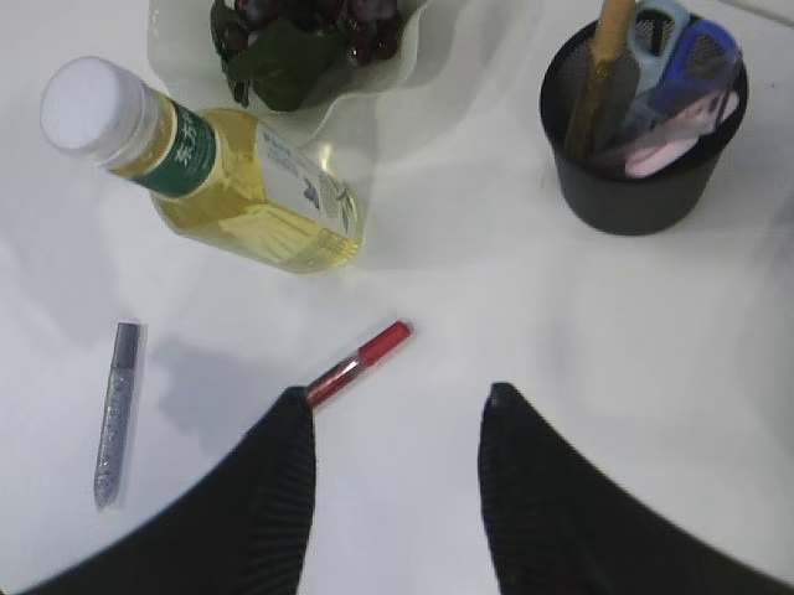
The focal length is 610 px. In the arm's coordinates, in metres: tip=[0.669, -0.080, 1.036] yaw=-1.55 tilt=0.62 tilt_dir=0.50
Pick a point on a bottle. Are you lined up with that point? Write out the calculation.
Bottle: pixel (211, 172)
Going straight down, the gripper lands at: (520, 363)
Offset right in the image: about -0.121 m
Offset up in the image: about 0.090 m
Image right, in the arm's axes = (cos(yaw), sin(yaw)) = (cos(-1.55), sin(-1.55)) = (0.021, -1.000)
Image up, in the arm's axes = (-sin(yaw), cos(yaw)) = (1.000, 0.021)
Move = offset right * image right + offset up * image up = -0.121 * (0.021, -1.000) + 0.090 * (1.000, 0.021) = (0.087, 0.123) m
Goal = tip + move = (0.669, -0.080) + (0.087, 0.123) = (0.756, 0.043) m
Length of the move = sqrt(0.087^2 + 0.123^2) = 0.151 m
Lined up (within 0.02 m)? 0.151 >= 0.02, so no
